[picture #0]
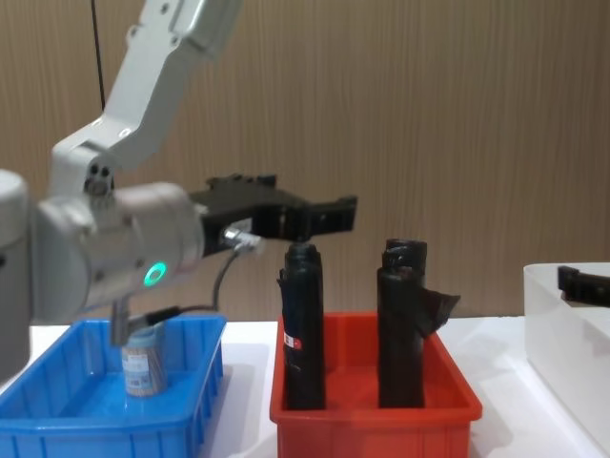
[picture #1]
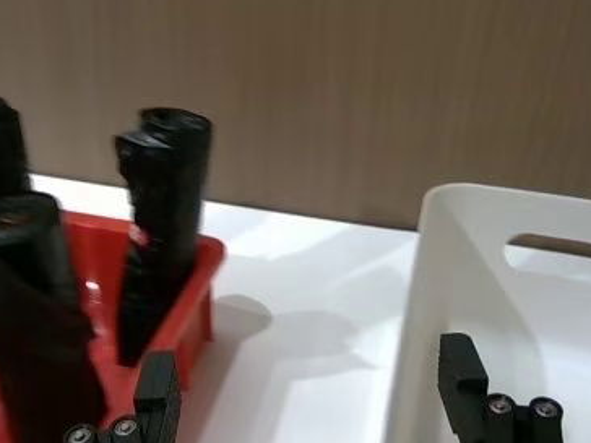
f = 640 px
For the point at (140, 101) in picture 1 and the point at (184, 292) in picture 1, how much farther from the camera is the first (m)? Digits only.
0.194

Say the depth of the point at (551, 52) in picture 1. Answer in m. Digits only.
0.476

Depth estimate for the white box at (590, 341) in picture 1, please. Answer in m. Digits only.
0.441

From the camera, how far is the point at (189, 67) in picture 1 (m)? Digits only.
0.552

